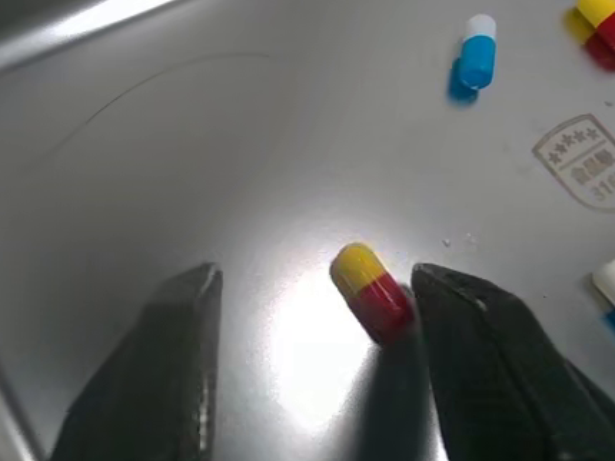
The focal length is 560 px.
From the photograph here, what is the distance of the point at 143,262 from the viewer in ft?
0.333

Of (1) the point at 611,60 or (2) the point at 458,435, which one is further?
(1) the point at 611,60

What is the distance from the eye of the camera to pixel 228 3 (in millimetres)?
127

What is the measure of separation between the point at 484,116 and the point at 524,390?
0.075m

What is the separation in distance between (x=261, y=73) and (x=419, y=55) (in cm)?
3.7

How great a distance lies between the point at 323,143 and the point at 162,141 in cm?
3.3

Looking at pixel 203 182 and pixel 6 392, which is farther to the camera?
pixel 203 182

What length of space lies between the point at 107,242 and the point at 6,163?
0.084 ft

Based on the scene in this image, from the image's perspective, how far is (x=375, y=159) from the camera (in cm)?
11.7

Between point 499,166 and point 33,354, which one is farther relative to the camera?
point 499,166

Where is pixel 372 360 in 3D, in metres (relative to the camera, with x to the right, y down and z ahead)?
(0.011, 0.023, 0.102)

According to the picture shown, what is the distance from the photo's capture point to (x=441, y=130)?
0.400 ft

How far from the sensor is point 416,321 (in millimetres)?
105

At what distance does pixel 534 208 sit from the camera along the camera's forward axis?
0.387 feet

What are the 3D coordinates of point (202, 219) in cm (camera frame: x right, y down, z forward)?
(-2.0, -0.2, 10.6)

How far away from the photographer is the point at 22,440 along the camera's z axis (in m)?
0.086

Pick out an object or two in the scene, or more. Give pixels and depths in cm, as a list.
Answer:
- red-yellow capsule (369, 294): 10.4 cm

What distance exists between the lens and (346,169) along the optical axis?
0.115 m
